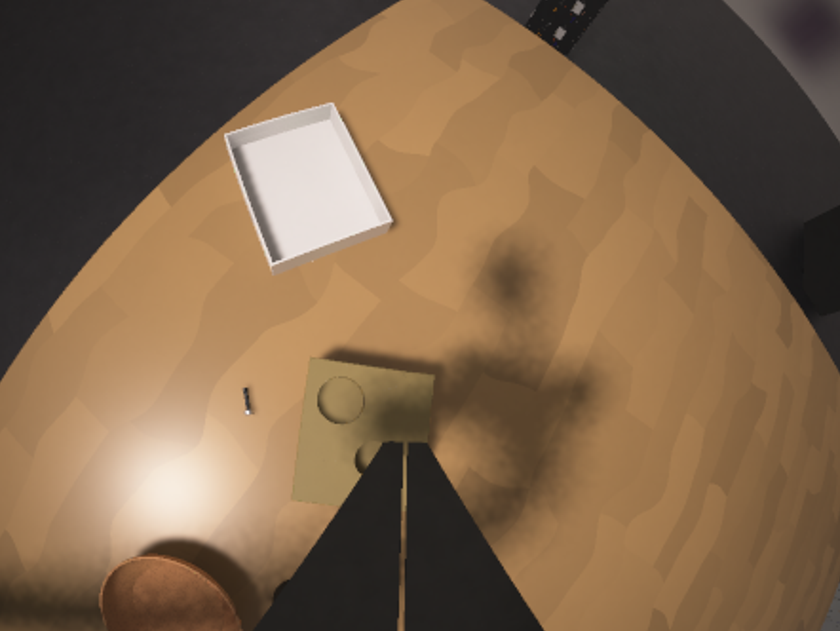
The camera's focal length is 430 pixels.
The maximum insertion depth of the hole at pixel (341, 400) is 0.7 cm.
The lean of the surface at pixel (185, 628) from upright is 90°.
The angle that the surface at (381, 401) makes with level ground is 0°.
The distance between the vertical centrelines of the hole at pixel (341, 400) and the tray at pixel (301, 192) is 16.0 cm.
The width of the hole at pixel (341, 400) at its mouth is 2.7 cm.
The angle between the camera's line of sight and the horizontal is 70°.
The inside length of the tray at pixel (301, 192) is 11.1 cm.
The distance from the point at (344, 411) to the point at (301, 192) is 16.7 cm.
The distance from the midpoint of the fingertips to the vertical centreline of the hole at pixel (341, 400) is 1.7 cm.
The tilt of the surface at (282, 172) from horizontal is 0°.
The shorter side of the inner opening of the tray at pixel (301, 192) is 8.7 cm.
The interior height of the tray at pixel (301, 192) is 2.0 cm.
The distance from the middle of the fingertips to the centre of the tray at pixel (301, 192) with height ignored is 17.6 cm.
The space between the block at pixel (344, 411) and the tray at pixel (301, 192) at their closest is 6.7 cm.
